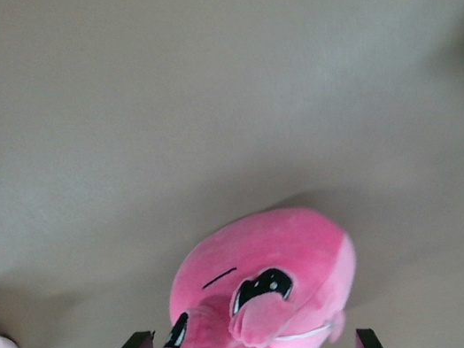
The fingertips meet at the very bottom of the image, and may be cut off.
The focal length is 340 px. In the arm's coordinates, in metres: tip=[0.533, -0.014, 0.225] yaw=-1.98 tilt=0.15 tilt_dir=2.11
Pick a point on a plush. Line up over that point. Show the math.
Plush: pixel (260, 291)
Where the gripper would land: (269, 275)
Gap right in the image ≈ -0.005 m
Gap up in the image ≈ -0.006 m
Image right, in the arm's axes = (cos(yaw), sin(yaw)) = (cos(-1.98), sin(-1.98)) = (-0.398, -0.917)
Image up, in the arm's axes = (-sin(yaw), cos(yaw)) = (0.917, -0.398)
Move = gap right * image right + gap up * image up = -0.005 * (-0.398, -0.917) + (-0.006) * (0.917, -0.398) = (-0.004, 0.007) m
New position = tip + move = (0.533, -0.014) + (-0.004, 0.007) = (0.529, -0.007) m
Distance to move = sqrt((-0.004)^2 + 0.007^2) = 0.008 m
Already lined up (within 0.02 m)? 0.008 < 0.02, so yes
